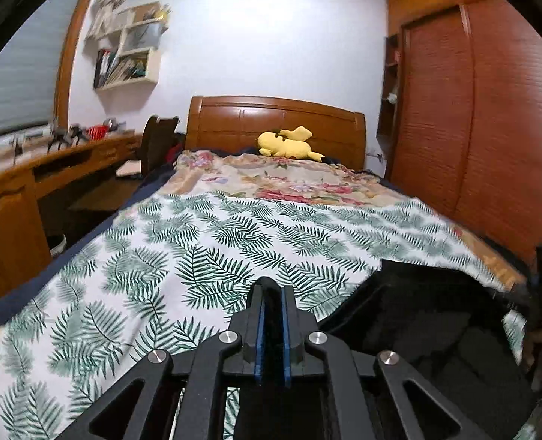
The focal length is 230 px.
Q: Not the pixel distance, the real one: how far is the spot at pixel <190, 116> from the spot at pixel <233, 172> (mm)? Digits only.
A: 754
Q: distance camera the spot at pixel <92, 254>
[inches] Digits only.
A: 17.0
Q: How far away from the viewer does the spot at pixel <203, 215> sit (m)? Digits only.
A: 0.668
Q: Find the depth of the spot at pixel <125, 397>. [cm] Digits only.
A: 4.4
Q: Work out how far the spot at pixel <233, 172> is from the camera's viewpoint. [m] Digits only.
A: 1.211
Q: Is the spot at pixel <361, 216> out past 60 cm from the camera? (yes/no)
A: yes
